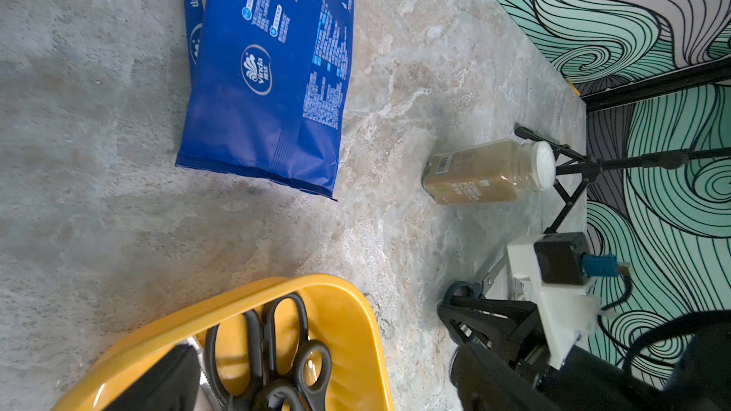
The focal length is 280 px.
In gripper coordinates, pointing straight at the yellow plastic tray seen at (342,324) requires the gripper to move down.
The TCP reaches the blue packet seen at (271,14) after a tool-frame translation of 0.035 m to the left, 0.106 m up and 0.143 m forward.
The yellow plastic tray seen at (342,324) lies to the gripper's right.
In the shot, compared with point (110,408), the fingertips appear higher.
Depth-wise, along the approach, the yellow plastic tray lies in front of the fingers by 0.072 m.
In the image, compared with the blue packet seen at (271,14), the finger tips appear lower.
